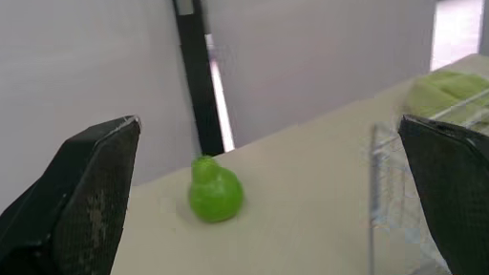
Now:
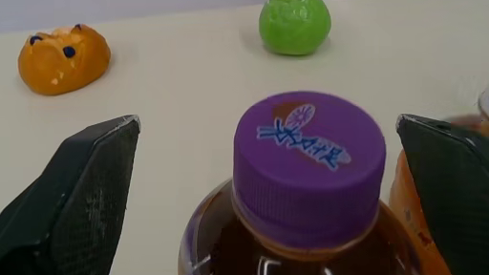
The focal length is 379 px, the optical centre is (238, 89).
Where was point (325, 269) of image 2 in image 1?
out of view
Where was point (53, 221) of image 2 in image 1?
on the gripper
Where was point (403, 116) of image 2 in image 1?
on the gripper
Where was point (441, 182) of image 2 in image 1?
on the gripper
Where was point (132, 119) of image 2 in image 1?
on the gripper
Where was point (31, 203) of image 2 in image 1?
on the gripper
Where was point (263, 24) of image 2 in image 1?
[192, 202]
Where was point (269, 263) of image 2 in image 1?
out of view
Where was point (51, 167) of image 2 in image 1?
on the gripper
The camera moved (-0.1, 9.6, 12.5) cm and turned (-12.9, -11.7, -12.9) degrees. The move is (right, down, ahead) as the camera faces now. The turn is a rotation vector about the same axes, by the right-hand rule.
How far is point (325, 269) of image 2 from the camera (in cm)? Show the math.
In image 1: out of view, so can't triangulate
Estimated depth ≈ 7.5 cm
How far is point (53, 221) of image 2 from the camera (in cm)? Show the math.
In image 1: it moves with the camera, so can't triangulate
Estimated depth ≈ 5.8 cm
